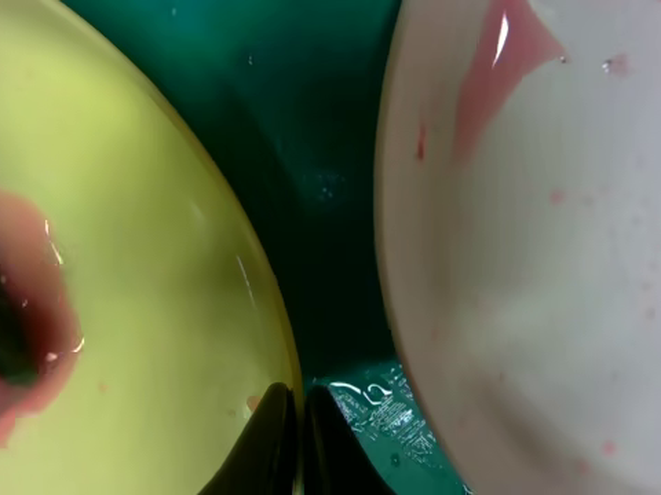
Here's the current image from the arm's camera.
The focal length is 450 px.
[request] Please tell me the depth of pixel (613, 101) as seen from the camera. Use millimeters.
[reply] From the lens, pixel (613, 101) is about 77 mm away.
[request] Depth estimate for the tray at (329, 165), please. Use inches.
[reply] The distance from the camera to the tray at (329, 165) is 3.4 in.
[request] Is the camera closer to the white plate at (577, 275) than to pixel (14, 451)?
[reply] yep
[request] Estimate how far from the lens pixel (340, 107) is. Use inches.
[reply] From where the picture was taken, pixel (340, 107) is about 3.3 in away.
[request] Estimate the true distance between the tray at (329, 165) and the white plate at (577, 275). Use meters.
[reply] The tray at (329, 165) and the white plate at (577, 275) sit about 0.051 m from each other.
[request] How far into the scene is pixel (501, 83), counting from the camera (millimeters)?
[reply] The camera sees pixel (501, 83) at a depth of 74 mm.
